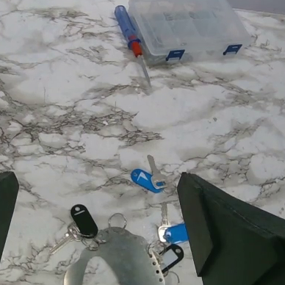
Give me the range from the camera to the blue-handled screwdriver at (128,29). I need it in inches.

approx. 20.2 inches

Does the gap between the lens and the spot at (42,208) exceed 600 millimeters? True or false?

false

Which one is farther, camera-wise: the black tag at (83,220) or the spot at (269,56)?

the spot at (269,56)

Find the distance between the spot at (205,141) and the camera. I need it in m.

approx. 0.467 meters

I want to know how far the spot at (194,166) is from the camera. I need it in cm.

approx. 44.0 centimeters

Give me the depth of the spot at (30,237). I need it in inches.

approx. 13.1 inches

